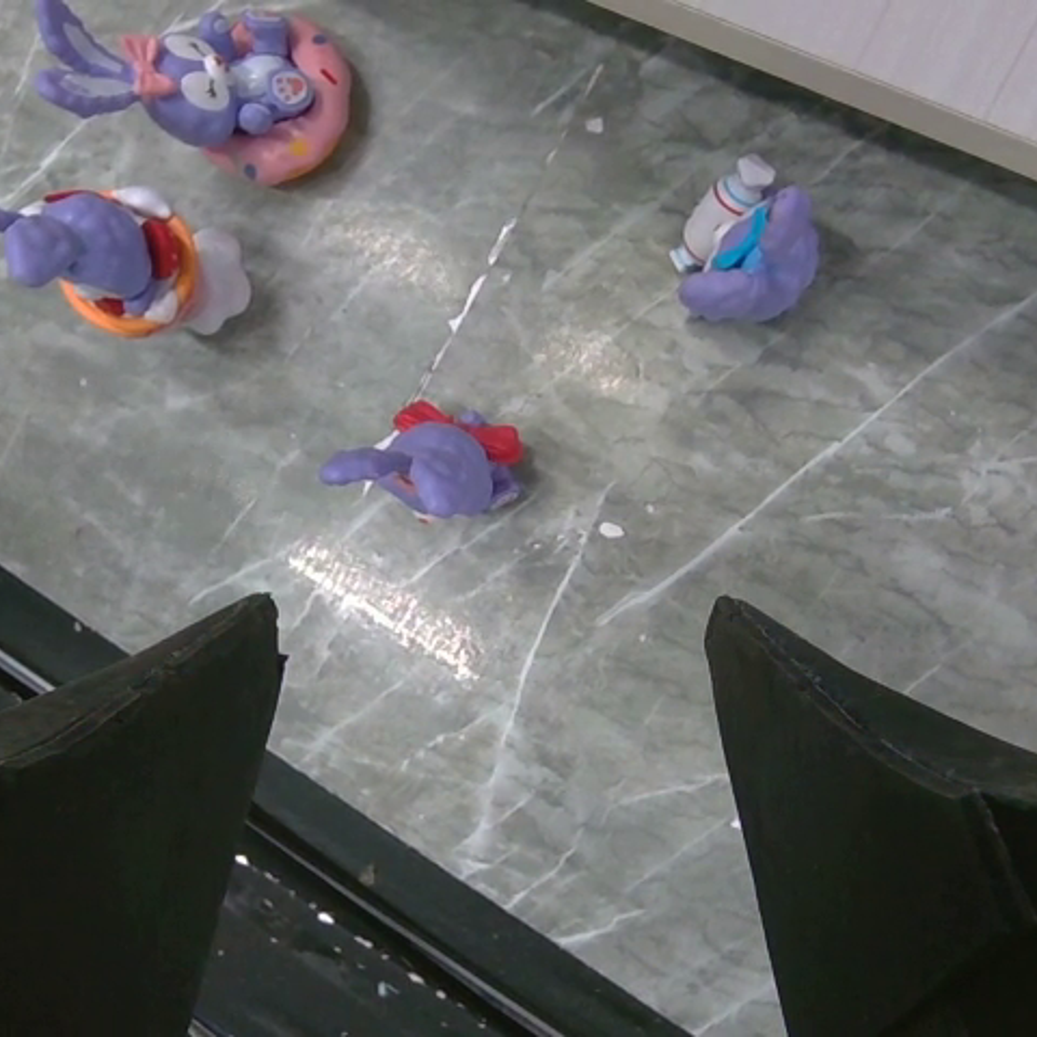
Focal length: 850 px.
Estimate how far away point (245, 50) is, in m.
0.296
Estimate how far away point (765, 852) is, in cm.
11.5
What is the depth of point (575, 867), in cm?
29.2
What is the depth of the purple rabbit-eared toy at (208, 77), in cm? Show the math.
Real size ~ 7.9 cm
Endpoints: (53, 69), (310, 83)
Size in pixels = sqrt((310 - 53)**2 + (83 - 69)**2) = 257 px
Depth = focal length * real size / size in pixels = 850 * 7.9 / 257 = 26.1 cm
